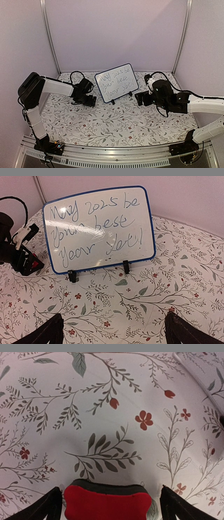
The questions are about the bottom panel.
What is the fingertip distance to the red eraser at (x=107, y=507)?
1.5 centimeters.
